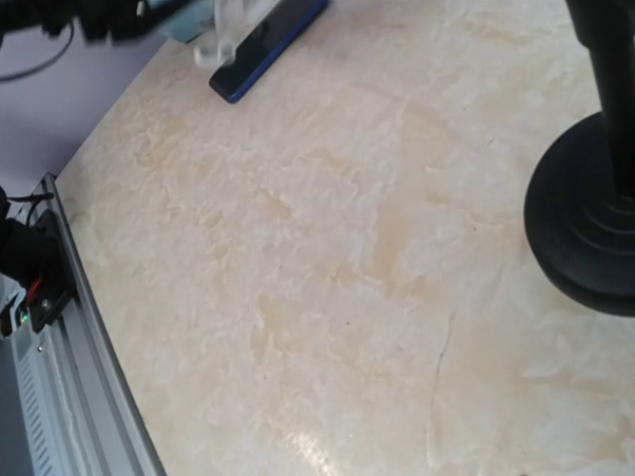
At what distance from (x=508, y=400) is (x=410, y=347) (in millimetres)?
61

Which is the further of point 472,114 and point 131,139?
point 131,139

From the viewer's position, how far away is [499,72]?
0.33m

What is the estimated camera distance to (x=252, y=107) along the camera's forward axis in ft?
1.60

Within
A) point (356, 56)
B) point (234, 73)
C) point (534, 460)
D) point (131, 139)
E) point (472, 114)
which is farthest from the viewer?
point (131, 139)

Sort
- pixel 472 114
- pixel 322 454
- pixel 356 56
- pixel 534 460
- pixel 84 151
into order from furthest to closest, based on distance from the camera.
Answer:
pixel 84 151 → pixel 356 56 → pixel 472 114 → pixel 322 454 → pixel 534 460

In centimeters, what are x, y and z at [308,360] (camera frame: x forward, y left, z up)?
(31.5, 0.5, -7.3)

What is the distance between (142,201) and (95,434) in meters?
0.23

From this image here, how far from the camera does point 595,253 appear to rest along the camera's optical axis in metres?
0.23

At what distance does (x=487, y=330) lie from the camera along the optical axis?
0.852 ft

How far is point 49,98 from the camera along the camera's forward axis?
2.315 feet

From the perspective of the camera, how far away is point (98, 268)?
0.52 m

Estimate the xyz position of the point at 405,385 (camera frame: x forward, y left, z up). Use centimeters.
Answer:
(27.1, -4.6, -7.6)

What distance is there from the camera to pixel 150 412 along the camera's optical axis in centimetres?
37.4

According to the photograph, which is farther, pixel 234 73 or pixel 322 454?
pixel 234 73

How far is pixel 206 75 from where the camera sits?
1.901ft

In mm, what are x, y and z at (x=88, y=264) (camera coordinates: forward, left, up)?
(536, 240, -28)

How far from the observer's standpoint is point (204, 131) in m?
0.52

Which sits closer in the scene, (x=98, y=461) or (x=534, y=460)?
(x=534, y=460)

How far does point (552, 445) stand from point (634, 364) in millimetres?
50

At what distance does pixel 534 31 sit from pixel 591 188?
0.15m

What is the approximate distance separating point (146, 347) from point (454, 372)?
255 mm

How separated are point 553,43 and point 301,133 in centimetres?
20.0
